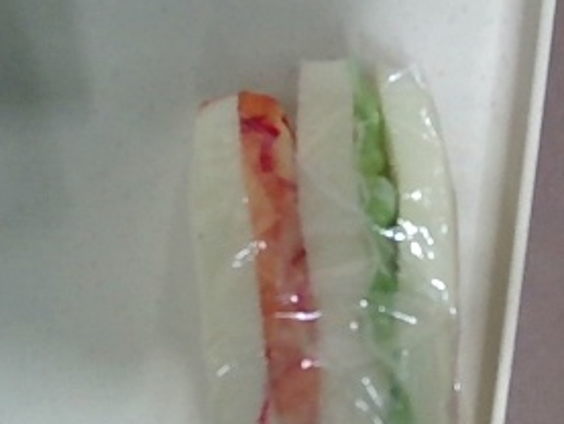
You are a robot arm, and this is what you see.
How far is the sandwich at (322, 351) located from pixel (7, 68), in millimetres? 106 mm.
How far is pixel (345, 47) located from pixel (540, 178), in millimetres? 59 mm.
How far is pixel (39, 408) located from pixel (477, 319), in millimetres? 108 mm.
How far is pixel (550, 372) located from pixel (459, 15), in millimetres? 95 mm.
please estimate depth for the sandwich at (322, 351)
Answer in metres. 0.133 m.
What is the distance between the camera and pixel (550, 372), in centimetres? 19.9 cm.
